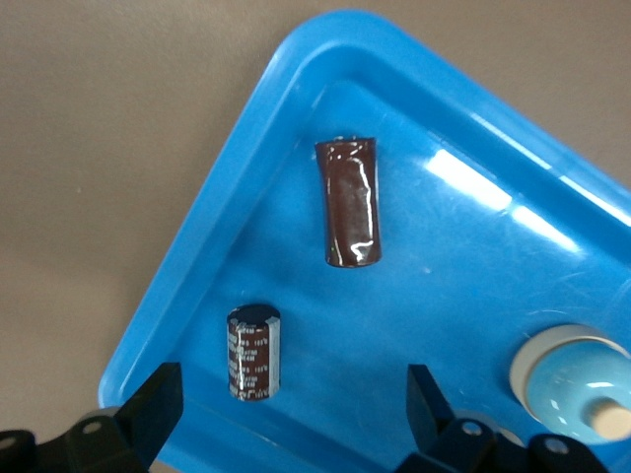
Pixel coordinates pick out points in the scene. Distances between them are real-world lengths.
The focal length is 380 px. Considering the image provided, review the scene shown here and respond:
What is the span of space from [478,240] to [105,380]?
221 millimetres

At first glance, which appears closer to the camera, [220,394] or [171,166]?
[171,166]

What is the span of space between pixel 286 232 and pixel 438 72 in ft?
0.356

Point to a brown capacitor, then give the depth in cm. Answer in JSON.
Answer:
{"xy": [350, 202], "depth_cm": 17.8}

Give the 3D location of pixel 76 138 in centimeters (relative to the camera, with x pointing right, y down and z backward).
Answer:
(-13.1, -5.5, -20.4)

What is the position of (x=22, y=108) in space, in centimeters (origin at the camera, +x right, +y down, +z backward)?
(-15.7, -7.0, -20.1)

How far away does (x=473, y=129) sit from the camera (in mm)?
174

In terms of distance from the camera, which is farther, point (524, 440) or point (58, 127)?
point (524, 440)

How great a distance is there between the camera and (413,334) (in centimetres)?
22.8

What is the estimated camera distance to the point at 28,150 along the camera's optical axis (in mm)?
207

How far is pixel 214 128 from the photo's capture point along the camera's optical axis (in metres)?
0.200

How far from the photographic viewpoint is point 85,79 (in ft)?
0.643

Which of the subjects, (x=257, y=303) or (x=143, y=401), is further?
(x=257, y=303)

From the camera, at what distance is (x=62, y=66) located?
19.5 cm

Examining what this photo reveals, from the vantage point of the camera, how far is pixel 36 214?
217 mm

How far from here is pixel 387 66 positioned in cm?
16.5

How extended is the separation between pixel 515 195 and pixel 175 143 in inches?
7.21

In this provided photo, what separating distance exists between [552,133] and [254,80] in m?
0.155

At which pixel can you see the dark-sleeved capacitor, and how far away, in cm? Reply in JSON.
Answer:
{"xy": [253, 351], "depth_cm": 20.1}
